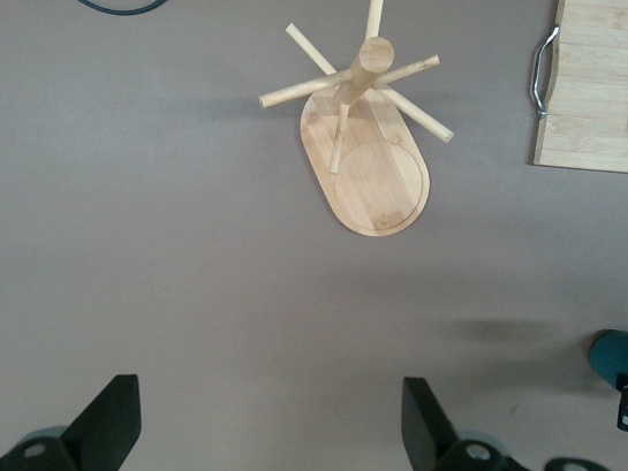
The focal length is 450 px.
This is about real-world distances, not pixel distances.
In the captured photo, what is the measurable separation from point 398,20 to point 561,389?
22.83 inches

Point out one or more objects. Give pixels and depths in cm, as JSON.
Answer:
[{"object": "rack", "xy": [371, 160], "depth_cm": 59.8}, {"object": "cup", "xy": [623, 356], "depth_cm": 59.6}]

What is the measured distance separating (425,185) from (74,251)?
493 mm

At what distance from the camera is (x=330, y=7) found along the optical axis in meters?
0.575

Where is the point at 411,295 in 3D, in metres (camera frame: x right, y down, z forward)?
(0.139, 0.085, 0.640)

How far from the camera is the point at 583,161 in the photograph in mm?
604

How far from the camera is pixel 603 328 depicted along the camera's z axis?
66.1cm

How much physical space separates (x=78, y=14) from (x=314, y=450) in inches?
27.24

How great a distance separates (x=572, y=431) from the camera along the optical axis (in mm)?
684

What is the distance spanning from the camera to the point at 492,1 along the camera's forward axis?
1.909 ft

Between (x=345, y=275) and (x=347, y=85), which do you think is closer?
(x=347, y=85)

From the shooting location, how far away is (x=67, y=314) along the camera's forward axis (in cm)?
62.4

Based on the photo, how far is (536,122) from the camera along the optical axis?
609 mm

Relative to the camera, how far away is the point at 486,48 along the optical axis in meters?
0.591

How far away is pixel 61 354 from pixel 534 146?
72.7cm

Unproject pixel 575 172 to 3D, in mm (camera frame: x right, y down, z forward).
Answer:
(359, -87, 622)

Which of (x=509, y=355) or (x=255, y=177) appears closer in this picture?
(x=255, y=177)

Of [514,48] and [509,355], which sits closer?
[514,48]
